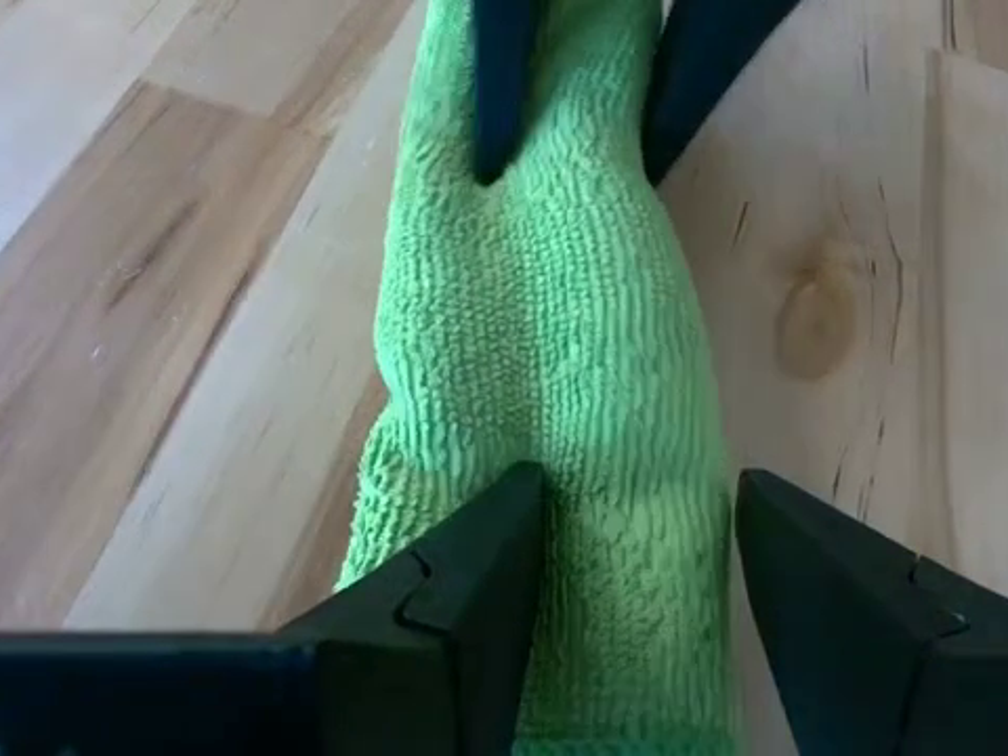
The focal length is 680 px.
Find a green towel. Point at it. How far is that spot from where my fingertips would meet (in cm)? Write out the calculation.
Where the fingertips would meet: at (652, 503), depth ≈ 11.0 cm
Green towel: at (538, 337), depth ≈ 11.6 cm
Ahead = object depth - fingertip depth = 11.6 - 11.0 = 0.6 cm
Right of the fingertips ≈ -1.9 cm
Down from the fingertips ≈ -2.7 cm
Straight-line distance = √(ahead² + right² + down²) = √(0.6² + (-1.9)² + (-2.7)²) = 3.4 cm
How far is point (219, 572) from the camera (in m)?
0.104
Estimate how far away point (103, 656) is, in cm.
3.4
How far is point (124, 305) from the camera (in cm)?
11.9
